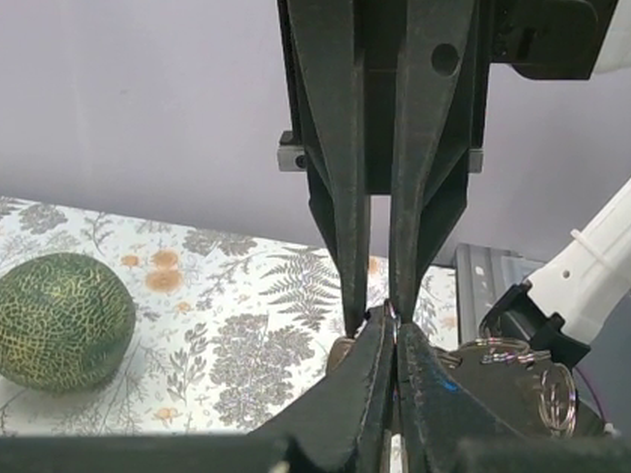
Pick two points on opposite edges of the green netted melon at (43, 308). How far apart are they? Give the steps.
Physical size ≈ 11.1 cm
Edges: (42, 257), (46, 391)
Size in pixels = √((46 - 42)² + (391 - 257)²) = 134 px
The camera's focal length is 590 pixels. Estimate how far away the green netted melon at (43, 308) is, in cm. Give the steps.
Distance from the camera = focal length · physical size / size in pixels = 590 · 11.1 / 134 = 48.9 cm
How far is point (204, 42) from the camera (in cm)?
67.1
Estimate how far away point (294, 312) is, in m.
0.67
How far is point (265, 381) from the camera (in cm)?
58.5
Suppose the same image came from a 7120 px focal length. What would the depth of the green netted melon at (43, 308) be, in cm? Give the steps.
Distance from the camera = focal length · physical size / size in pixels = 7120 · 11.1 / 134 = 589.8 cm
